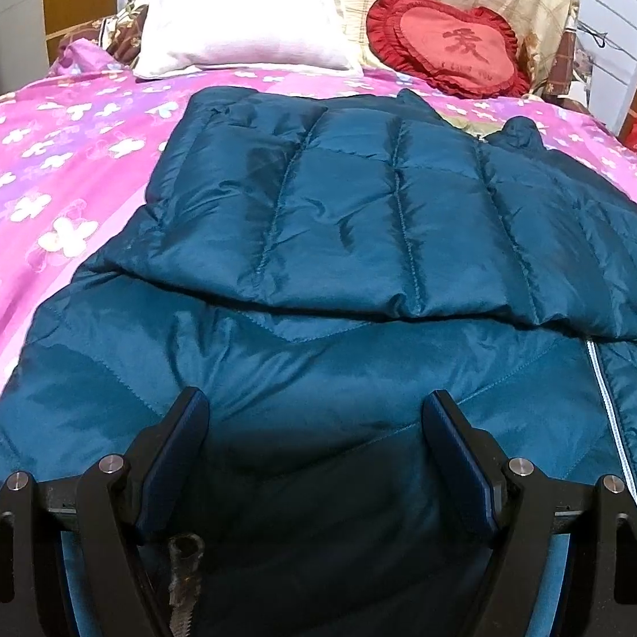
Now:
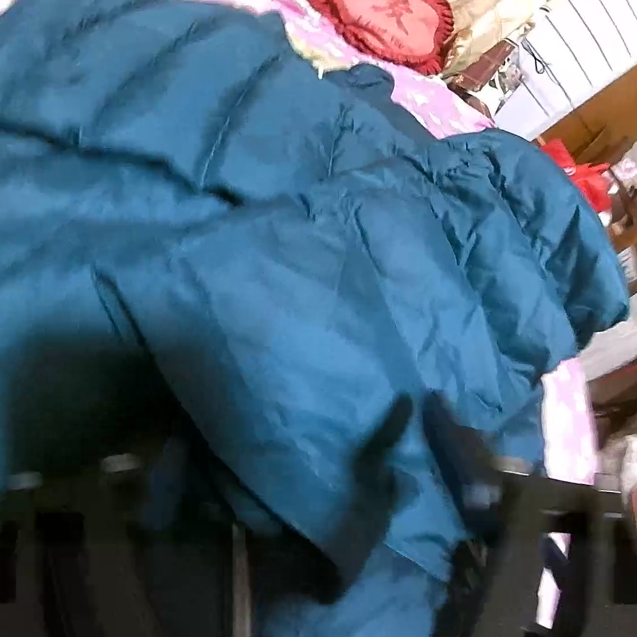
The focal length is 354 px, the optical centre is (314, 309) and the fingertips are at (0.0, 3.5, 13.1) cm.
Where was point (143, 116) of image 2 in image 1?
[455, 269]
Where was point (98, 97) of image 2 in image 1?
[394, 255]
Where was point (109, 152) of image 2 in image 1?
[446, 317]
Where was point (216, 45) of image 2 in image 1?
[426, 155]
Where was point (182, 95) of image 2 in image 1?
[461, 228]
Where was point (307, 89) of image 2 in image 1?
[525, 177]
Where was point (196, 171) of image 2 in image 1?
[531, 312]
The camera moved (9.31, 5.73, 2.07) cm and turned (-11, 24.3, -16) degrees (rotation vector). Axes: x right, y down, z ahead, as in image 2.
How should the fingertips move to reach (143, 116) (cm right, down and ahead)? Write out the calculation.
In image 1: (455, 269)
Lens distortion: too large to triangulate
Depth by eye ≈ 14.8 cm
Right of the camera ≈ -8.9 cm
Down from the camera ≈ -10.0 cm
Offset = (right, down, depth) - fingertips = (-8.9, -10.0, 14.8) - (0.0, 3.5, 13.1) = (-8.9, -13.5, 1.7) cm
Between the fingers? no
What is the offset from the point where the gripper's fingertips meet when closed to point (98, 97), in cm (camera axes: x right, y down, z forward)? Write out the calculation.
In image 1: (394, 255)
Lens distortion: too large to triangulate
Depth by eye ≈ 13.8 cm
Right of the camera ≈ -11.6 cm
Down from the camera ≈ -11.4 cm
Offset = (right, down, depth) - fingertips = (-11.6, -11.4, 13.8) - (0.0, 3.5, 13.1) = (-11.6, -14.9, 0.7) cm
Between the fingers? no
